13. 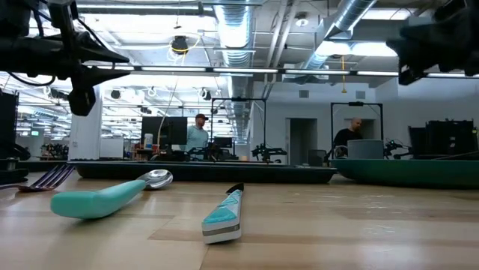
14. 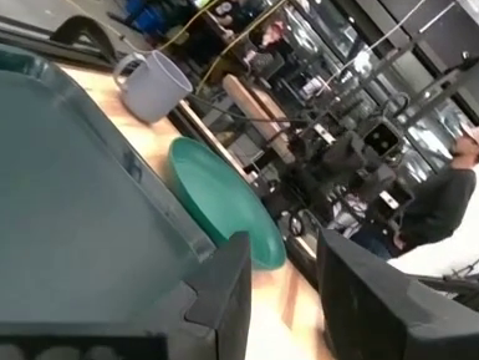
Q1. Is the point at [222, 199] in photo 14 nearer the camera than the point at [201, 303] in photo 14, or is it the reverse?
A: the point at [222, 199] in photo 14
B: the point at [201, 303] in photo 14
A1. B: the point at [201, 303] in photo 14

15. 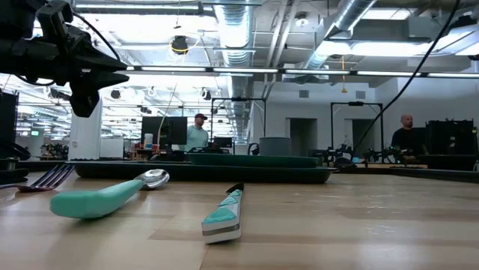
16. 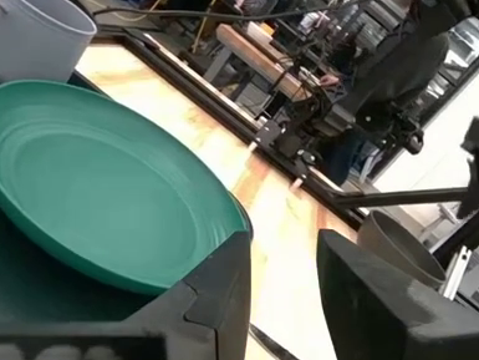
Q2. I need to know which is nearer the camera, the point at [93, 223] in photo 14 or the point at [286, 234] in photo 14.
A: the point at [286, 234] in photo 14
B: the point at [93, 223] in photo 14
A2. B: the point at [93, 223] in photo 14

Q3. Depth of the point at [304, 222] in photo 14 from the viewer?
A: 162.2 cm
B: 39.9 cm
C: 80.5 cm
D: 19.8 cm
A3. C: 80.5 cm

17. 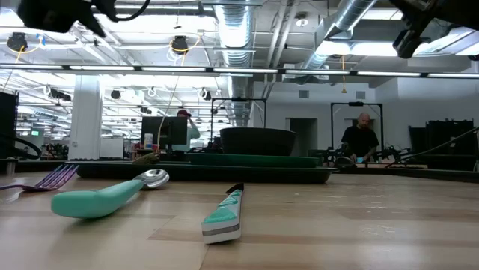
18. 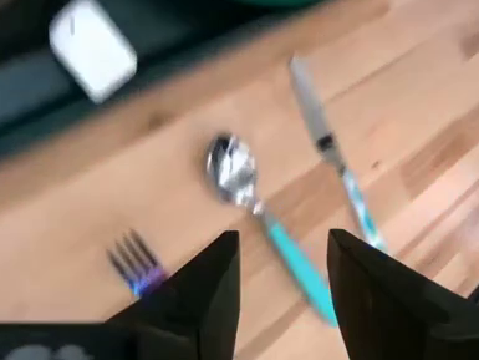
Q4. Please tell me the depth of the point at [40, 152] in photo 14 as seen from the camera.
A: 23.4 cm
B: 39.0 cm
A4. B: 39.0 cm

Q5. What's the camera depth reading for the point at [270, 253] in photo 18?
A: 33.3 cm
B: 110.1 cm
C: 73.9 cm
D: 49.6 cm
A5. A: 33.3 cm

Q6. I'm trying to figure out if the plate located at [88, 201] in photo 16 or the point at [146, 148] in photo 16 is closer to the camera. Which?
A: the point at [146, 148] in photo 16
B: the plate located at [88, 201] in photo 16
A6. B: the plate located at [88, 201] in photo 16

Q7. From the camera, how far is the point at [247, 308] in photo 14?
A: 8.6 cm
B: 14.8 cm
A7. A: 8.6 cm

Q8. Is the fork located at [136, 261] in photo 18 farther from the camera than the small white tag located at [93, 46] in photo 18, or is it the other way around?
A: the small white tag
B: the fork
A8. B: the fork

